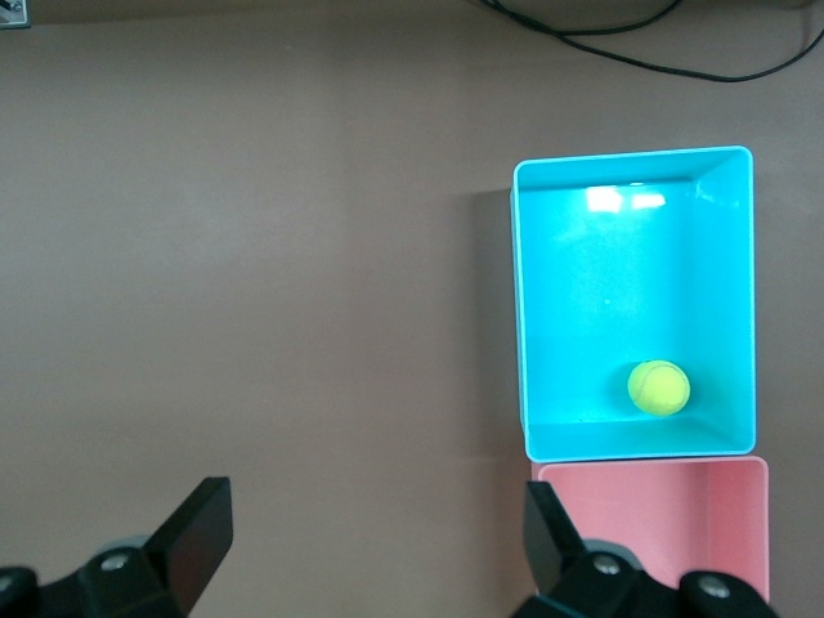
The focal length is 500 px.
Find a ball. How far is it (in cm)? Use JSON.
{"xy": [659, 385], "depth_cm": 56.6}
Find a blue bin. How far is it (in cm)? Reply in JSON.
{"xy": [634, 243], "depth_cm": 61.2}
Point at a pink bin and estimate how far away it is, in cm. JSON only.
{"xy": [685, 514], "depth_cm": 62.7}
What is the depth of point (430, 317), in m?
0.632
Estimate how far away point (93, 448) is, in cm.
66.9
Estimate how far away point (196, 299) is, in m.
0.648
